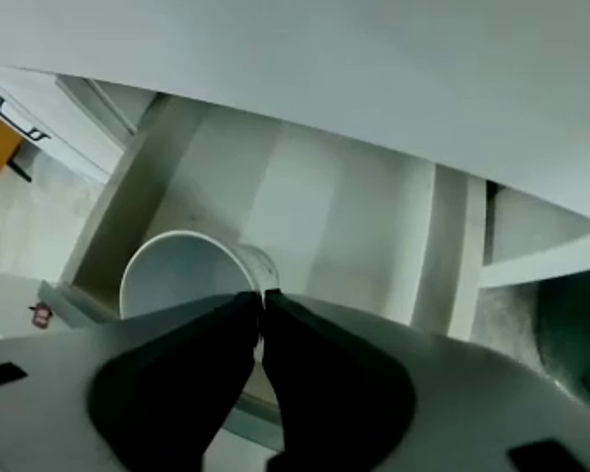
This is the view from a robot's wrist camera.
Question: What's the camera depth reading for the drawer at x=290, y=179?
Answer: 22.6 cm.

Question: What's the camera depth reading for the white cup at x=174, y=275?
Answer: 14.0 cm.

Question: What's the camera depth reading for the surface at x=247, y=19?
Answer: 4.8 cm.

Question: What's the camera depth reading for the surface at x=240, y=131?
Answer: 23.4 cm.

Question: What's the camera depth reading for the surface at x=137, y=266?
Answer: 12.7 cm.

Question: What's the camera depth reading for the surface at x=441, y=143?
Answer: 7.2 cm.

